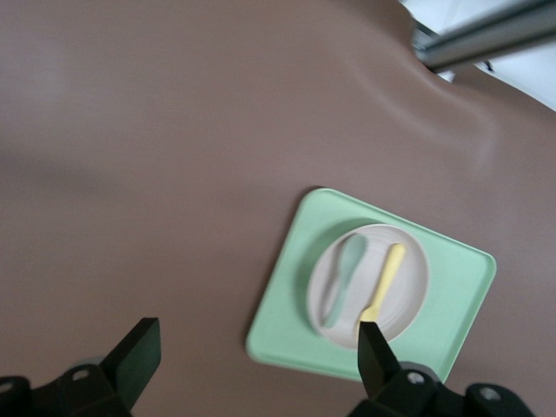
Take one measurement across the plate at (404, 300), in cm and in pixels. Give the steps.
Physical size ≈ 19.5 cm
Edges: (339, 344), (397, 227)
Apparent size = sqrt((397 - 339)^2 + (344 - 227)^2) = 131 px
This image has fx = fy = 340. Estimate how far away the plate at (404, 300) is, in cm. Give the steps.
Distance from the camera = focal length * physical size / apparent size = 340 * 19.5 / 131 = 50.6 cm
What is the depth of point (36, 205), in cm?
37.9
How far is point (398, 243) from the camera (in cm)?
50.0
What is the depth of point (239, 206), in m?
0.444
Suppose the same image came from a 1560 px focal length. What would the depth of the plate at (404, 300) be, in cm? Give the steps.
Distance from the camera = focal length * physical size / apparent size = 1560 * 19.5 / 131 = 232.2 cm
